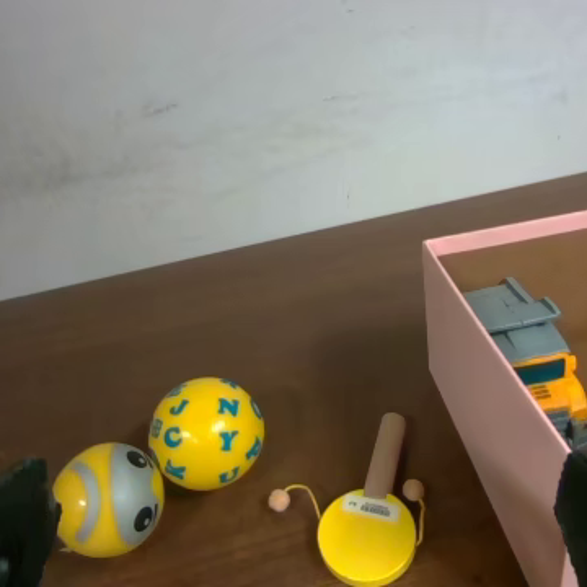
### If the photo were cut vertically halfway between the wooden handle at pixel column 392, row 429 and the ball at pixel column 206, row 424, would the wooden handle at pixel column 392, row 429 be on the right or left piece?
right

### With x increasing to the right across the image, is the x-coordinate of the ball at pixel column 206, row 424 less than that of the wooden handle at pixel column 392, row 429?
yes

